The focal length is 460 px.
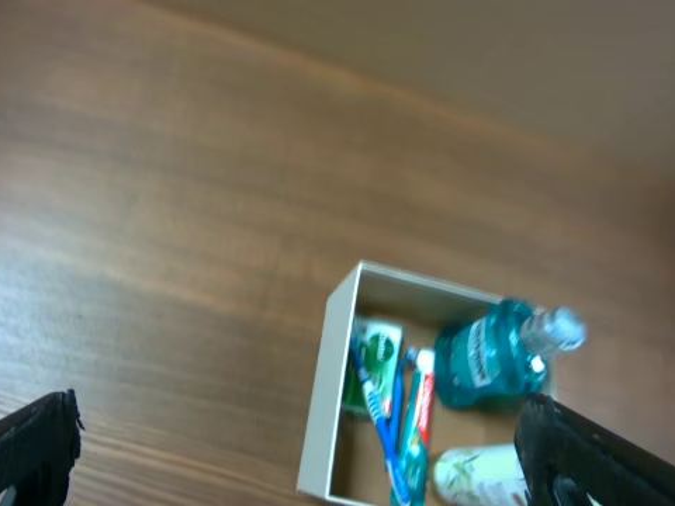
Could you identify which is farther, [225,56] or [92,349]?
[225,56]

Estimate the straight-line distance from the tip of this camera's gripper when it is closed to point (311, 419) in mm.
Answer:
338

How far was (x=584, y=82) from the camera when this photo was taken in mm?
602

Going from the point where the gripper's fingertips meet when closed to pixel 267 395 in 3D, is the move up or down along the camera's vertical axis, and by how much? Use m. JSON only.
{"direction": "down", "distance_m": 0.101}

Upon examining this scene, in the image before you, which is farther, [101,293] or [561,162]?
[561,162]

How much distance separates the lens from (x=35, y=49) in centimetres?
51.2

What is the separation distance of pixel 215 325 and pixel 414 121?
38.3 cm

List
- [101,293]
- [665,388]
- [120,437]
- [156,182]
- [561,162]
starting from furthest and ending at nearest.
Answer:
[561,162] > [665,388] > [156,182] > [101,293] > [120,437]

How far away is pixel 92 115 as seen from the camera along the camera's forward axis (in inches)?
19.57

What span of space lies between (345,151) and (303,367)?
27.5cm

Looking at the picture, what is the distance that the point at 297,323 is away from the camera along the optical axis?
465mm

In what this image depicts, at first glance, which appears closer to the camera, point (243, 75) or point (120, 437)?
point (120, 437)

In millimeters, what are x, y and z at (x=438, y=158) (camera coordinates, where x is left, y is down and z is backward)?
(-131, -125, -613)

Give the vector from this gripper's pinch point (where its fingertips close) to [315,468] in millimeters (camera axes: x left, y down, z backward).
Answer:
(9, 136, -262)

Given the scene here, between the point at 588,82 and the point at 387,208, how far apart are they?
0.309 meters

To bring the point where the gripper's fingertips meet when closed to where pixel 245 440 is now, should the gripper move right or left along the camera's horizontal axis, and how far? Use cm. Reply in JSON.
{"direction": "left", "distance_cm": 7.5}

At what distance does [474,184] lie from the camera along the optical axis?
0.610 metres

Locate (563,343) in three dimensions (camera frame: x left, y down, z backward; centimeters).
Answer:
(-16.5, 6.7, -34.7)

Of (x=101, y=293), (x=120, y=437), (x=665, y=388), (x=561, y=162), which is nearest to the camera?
(x=120, y=437)

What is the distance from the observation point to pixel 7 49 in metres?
0.501

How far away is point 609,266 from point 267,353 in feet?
1.511

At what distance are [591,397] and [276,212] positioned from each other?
0.406 meters

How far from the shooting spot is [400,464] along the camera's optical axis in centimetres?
42.5

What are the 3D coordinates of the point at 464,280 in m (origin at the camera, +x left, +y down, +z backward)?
(-0.147, 0.032, -0.544)

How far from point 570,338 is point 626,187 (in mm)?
452

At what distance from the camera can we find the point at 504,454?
35.9cm

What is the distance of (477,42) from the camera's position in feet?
1.891
